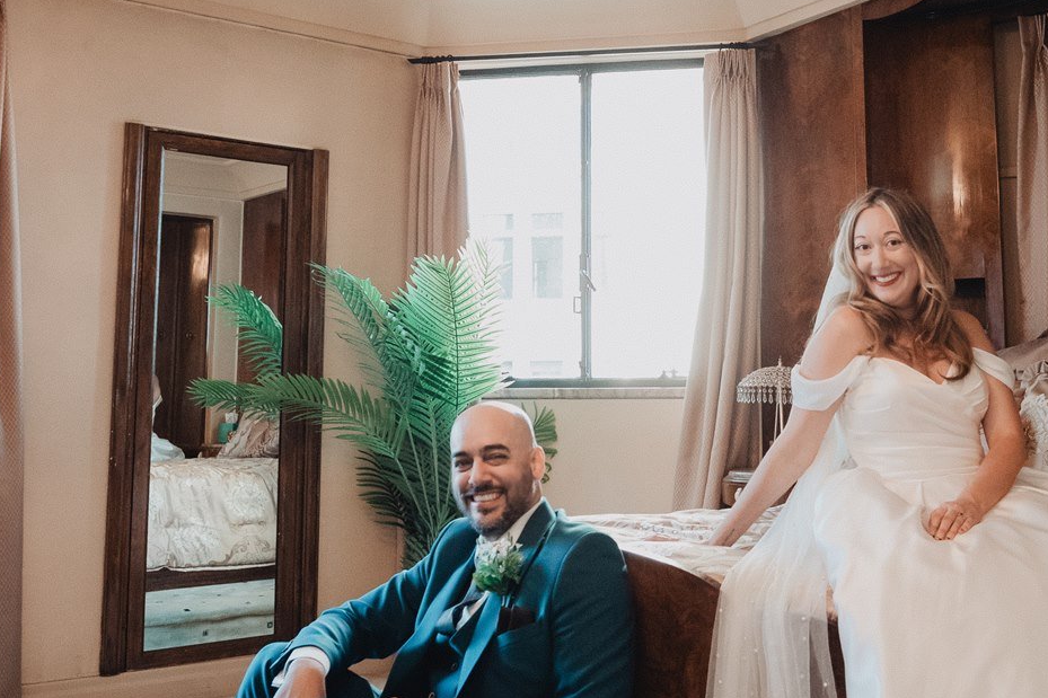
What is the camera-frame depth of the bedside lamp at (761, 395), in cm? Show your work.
Edge pixels: (777, 363), (777, 438)
Physical size parallel to the image plane ≈ 32.2 cm
Size in pixels = 438 − 363 = 75 px
Focal length ≈ 1190 px
Distance from the camera = focal length × physical size ÷ size in pixels = 1190 × 32.2 ÷ 75 = 510.9 cm
